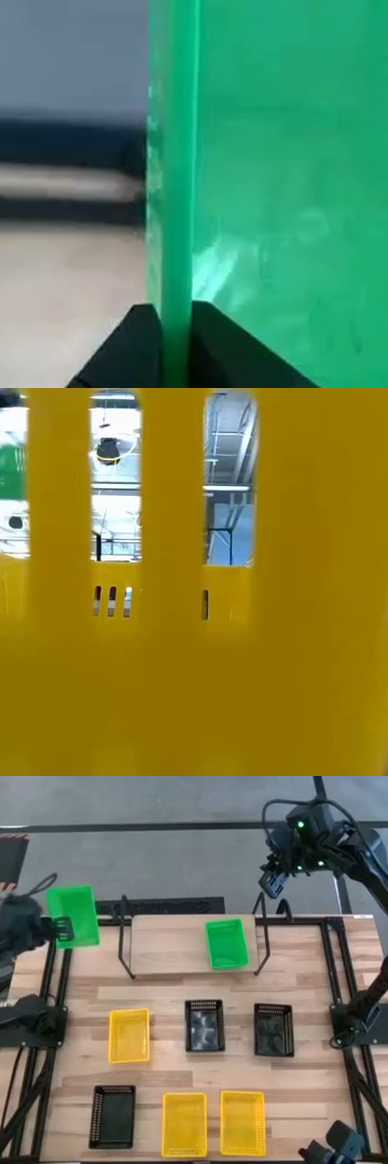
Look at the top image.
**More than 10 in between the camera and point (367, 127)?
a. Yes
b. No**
b

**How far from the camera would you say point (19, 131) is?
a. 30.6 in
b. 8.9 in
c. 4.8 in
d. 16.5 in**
a

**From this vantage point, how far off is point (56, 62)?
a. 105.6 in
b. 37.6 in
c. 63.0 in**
c

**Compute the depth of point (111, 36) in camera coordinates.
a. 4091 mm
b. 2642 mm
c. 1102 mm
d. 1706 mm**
d

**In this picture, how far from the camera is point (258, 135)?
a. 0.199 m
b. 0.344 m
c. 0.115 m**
a

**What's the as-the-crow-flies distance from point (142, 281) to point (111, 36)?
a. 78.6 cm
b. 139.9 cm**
b

